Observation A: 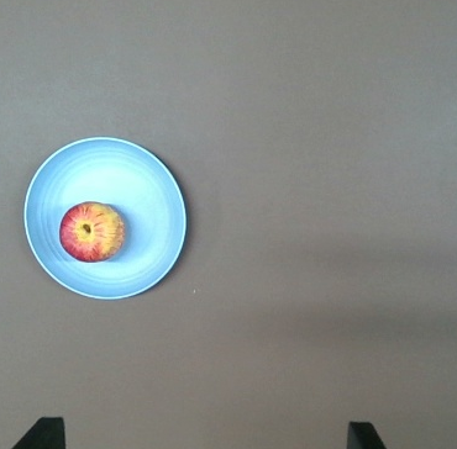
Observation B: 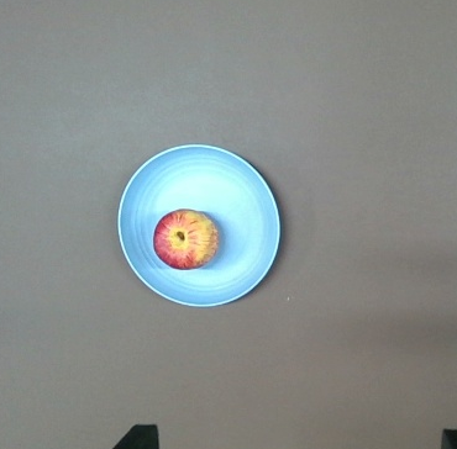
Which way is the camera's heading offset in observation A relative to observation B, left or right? right
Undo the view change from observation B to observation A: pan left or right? left
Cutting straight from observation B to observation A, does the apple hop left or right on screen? left
